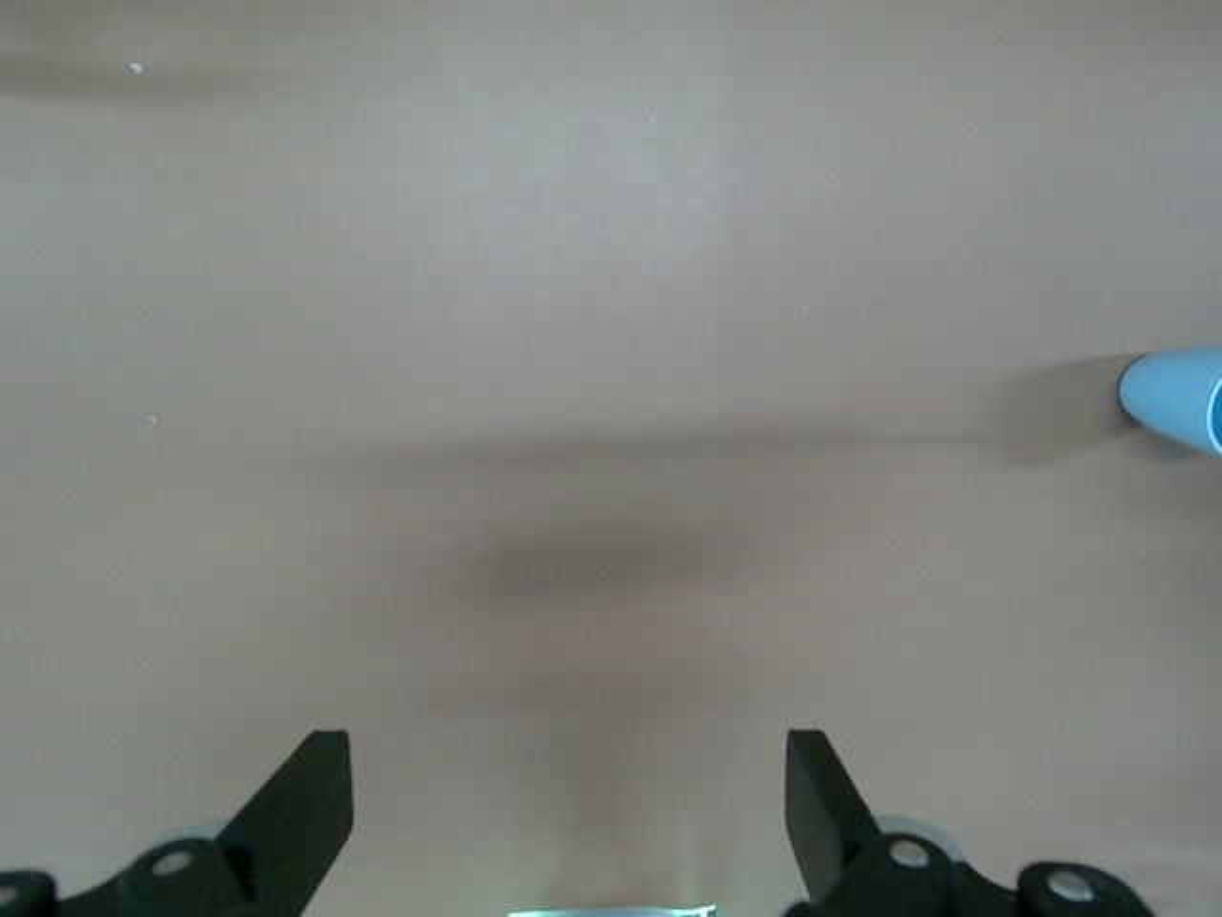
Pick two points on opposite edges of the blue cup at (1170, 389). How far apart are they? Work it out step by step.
Real span ~ 6.5 cm
Edges: (1170, 352), (1170, 436)
Apparent span = 436 - 352 = 84 px
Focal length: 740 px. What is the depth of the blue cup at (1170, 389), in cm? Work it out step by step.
Depth = focal length * real span / apparent span = 740 * 6.5 / 84 = 57.3 cm
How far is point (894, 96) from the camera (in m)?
0.522
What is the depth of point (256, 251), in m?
0.536
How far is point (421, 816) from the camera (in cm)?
67.5
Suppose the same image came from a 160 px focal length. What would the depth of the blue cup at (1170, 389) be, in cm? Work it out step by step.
Depth = focal length * real span / apparent span = 160 * 6.5 / 84 = 12.4 cm
